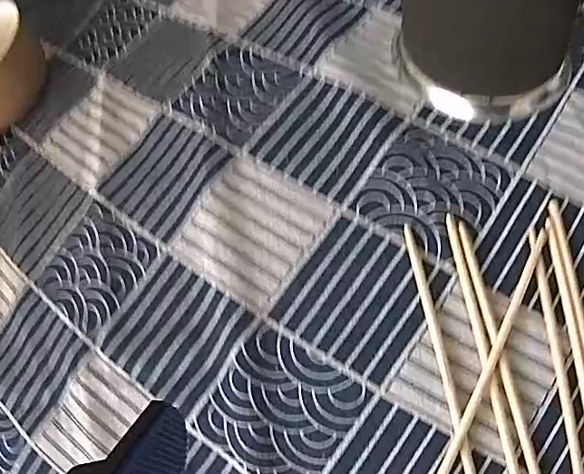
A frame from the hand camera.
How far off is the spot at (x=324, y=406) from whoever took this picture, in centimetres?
27.3 centimetres
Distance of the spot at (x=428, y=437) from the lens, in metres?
0.254 metres
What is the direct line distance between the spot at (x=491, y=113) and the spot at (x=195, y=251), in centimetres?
19.3 centimetres
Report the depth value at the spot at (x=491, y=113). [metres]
0.313 metres
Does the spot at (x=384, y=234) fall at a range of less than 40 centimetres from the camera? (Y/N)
Y
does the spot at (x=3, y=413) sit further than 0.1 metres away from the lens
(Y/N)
Y
